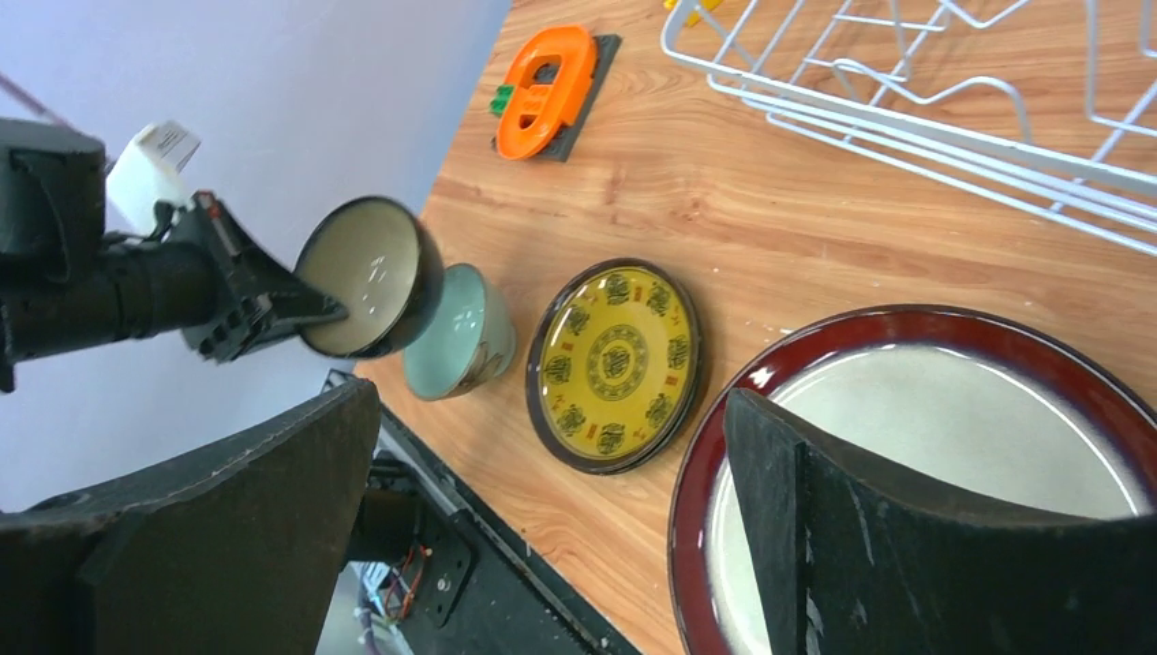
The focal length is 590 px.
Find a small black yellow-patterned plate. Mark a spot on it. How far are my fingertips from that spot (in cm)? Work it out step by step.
Where the fingertips would meet: pixel (549, 395), depth ≈ 14.9 cm
Small black yellow-patterned plate: pixel (613, 369), depth ≈ 41.6 cm
Ahead = object depth - fingertip depth = 41.6 - 14.9 = 26.7 cm
Right of the fingertips ≈ 3.5 cm
Down from the fingertips ≈ 1.4 cm
Total distance = √(ahead² + right² + down²) = √(26.7² + 3.5² + 1.4²) = 27.0 cm
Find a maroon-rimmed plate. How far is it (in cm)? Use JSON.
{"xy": [942, 385], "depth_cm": 24.2}
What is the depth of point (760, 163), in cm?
39.4
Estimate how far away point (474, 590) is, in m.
0.459
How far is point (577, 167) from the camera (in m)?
0.534
